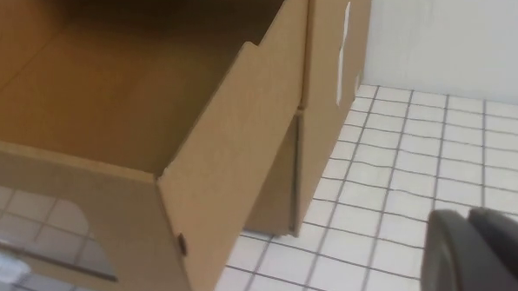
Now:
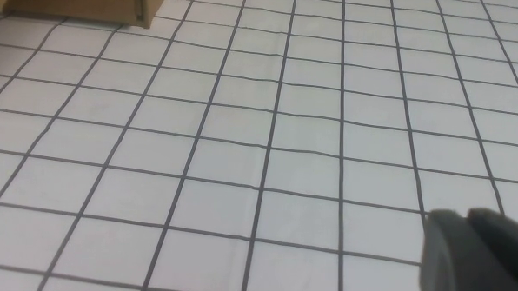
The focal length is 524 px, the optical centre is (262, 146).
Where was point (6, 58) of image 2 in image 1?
hidden
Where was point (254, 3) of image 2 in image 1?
[393, 207]
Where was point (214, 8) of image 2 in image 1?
[355, 212]
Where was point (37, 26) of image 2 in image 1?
hidden
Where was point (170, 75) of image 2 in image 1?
out of view
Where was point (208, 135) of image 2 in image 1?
out of view
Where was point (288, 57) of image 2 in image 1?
hidden
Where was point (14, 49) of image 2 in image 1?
hidden
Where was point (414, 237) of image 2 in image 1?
out of view
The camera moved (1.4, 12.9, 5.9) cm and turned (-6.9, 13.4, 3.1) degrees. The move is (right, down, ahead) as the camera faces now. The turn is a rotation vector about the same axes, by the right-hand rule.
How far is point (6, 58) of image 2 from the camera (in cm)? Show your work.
In image 1: hidden, so can't triangulate
Depth by eye ≈ 40.1 cm
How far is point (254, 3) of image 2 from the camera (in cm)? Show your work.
In image 1: (393, 207)
Lens distortion: small
With the camera's turn undone = (393, 207) rotated by (6.9, -13.4, -3.1) degrees = (269, 139)
Parallax in y = 139 - 3 = 136 px
Pixels from centre = 139 - 146 = -7 px
Depth = (focal length × move down - pixels from centre × move ahead) / parallax = (524 × 12.9 - (-7) × 5.9) / 136 = (6759.6 - (-41.3)) / 136 = 6800.9 / 136 = 50.0 cm
